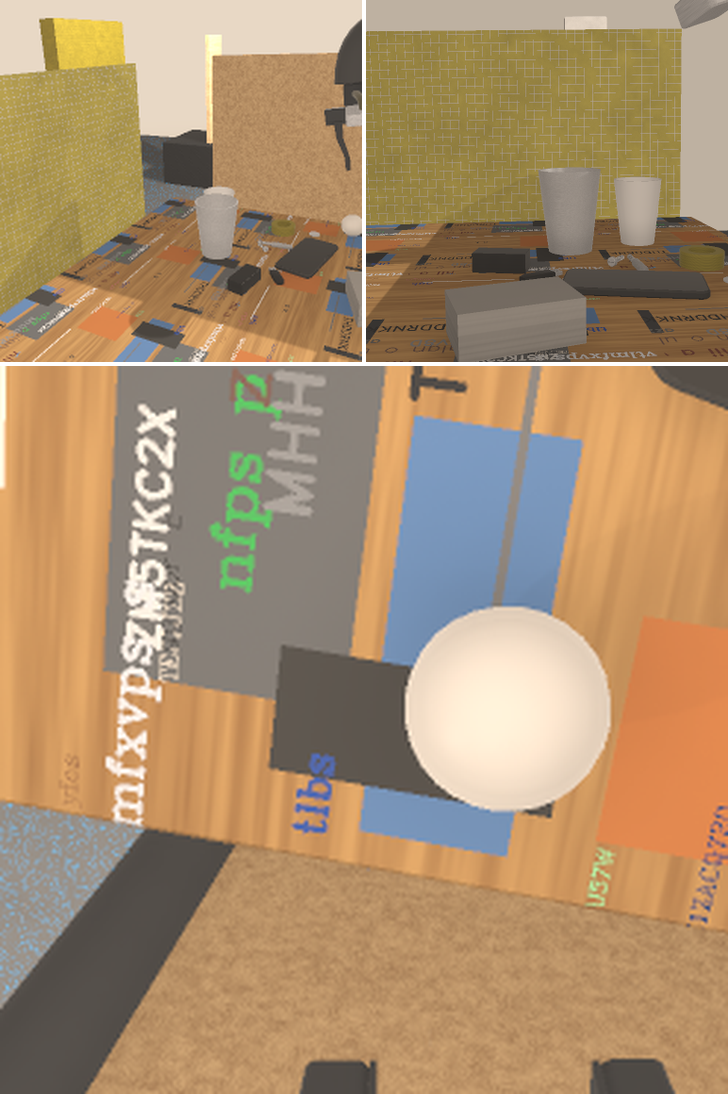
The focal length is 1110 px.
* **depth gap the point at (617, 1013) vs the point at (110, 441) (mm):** 527
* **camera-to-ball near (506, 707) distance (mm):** 227
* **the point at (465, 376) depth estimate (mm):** 249
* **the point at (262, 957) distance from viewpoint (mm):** 807
